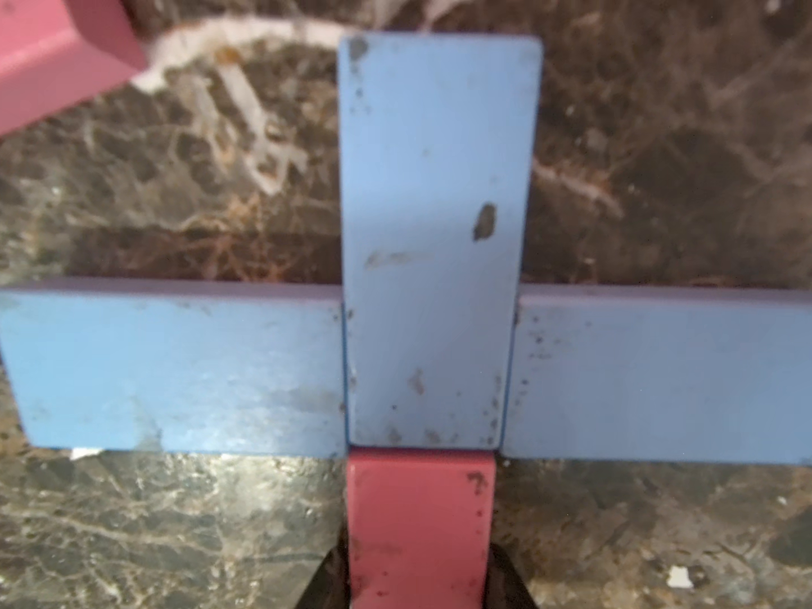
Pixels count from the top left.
For the pink block seen at column 422, row 495 to get to the blue bar seen at column 174, row 366, it must be dragged across the image to the left.
Vertical direction in the photo, the blue bar seen at column 174, row 366 to the pink block seen at column 422, row 495: down.
The blue bar seen at column 174, row 366, when compared with the blue block seen at column 418, row 373 in the photo, sits on the left.
Along the image's vertical axis, the blue block seen at column 418, row 373 is displaced from the pink block seen at column 422, row 495 in this direction: up.
